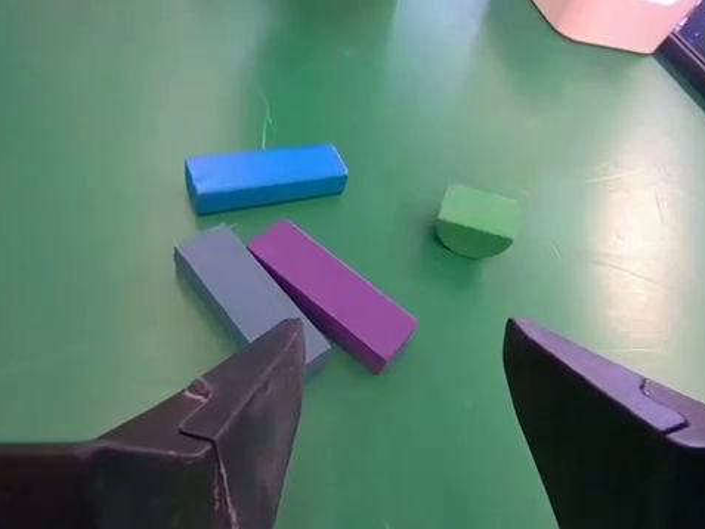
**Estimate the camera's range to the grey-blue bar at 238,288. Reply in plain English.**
About 18.9 centimeters.

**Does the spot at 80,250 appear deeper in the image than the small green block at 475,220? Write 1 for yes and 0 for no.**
0

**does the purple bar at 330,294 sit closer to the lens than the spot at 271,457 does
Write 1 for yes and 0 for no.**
0

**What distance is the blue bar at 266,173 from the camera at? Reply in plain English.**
The camera is 23.2 centimeters from the blue bar at 266,173.

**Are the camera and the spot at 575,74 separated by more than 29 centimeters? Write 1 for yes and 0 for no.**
1

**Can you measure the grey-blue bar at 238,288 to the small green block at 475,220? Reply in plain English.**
Straight line: 11.7 centimeters.

